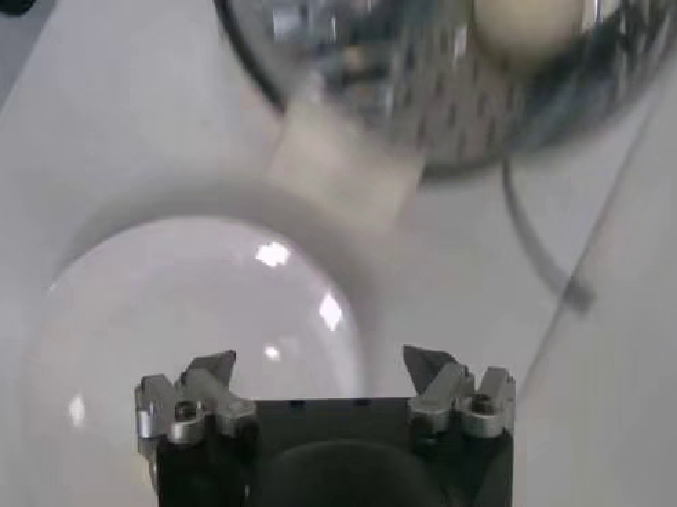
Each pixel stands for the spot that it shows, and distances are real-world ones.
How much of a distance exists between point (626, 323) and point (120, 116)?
57.8 cm

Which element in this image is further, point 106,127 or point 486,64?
point 106,127

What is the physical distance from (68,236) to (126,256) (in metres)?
0.06

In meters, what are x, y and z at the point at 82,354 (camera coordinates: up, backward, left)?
(-0.091, -0.396, 0.232)

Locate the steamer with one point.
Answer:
(418, 95)

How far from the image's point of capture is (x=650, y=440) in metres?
0.55

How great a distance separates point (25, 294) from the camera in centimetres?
39.0

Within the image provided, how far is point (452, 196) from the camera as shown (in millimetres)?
489

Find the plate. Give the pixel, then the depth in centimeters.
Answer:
(196, 331), 42.5 centimeters

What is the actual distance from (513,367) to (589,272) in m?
0.14

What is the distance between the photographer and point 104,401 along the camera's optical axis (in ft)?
1.33

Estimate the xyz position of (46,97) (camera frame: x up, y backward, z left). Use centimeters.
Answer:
(13.9, -38.9, 25.9)

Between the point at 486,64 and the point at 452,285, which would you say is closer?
the point at 486,64

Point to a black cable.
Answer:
[539,247]

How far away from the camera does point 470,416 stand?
154 millimetres

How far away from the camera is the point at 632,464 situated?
0.55m

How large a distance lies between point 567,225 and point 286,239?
0.32m

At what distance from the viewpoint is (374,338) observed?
47.3cm

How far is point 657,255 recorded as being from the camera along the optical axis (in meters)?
0.54

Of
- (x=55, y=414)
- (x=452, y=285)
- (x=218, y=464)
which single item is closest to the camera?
(x=218, y=464)
